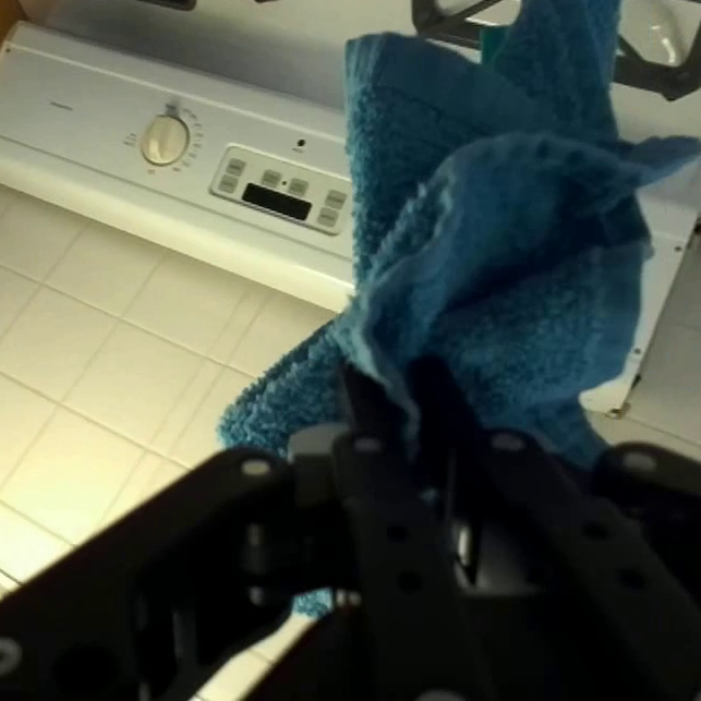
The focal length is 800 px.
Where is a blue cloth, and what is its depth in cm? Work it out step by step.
Location: (508, 244)
Opposite edges: (348, 156), (650, 254)
Span in the image = sqrt((650 - 348)^2 + (254 - 156)^2) = 318 px
Actual span ≈ 6.4 cm
Distance = focal length * actual span / span in the image = 800 * 6.4 / 318 = 16.1 cm
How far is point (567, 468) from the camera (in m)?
0.127
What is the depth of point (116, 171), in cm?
84.6
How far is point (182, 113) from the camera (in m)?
0.837
